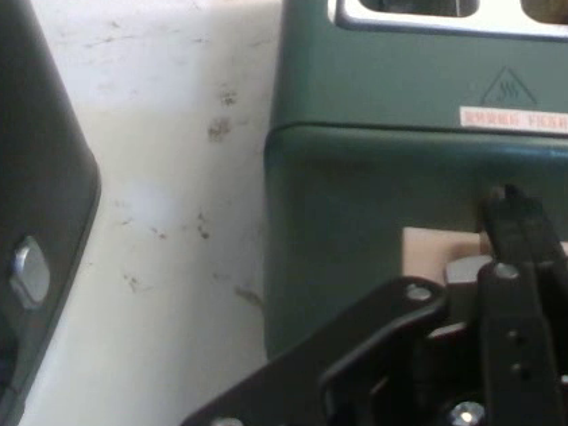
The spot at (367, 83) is 16 centimeters above the table.
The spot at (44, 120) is 8 centimeters above the table.
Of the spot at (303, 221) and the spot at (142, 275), the spot at (303, 221) is higher.
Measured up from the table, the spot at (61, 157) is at 5 centimeters.
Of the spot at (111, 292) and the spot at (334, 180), the spot at (111, 292) is lower.
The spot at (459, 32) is 16 centimeters above the table.
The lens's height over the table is 32 centimeters.
